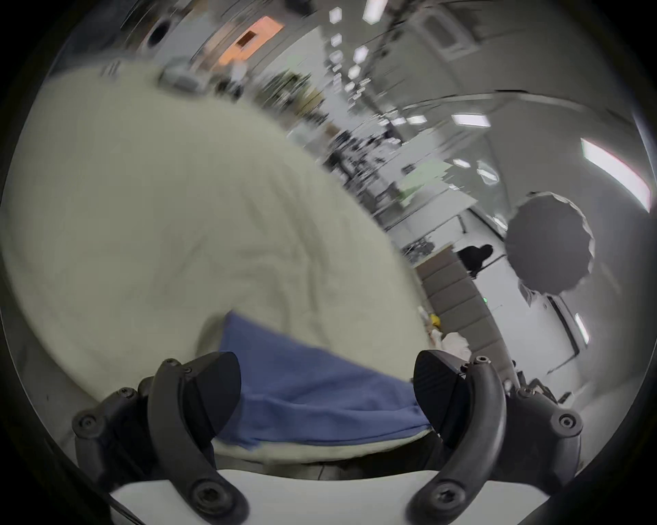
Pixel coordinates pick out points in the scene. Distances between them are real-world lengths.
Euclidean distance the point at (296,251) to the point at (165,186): 23.9 centimetres
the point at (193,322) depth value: 14.6 centimetres
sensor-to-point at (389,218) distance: 408.3 centimetres
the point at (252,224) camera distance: 29.1 centimetres
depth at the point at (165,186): 18.5 centimetres
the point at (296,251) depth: 34.4 centimetres
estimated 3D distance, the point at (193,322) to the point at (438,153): 700.2 centimetres
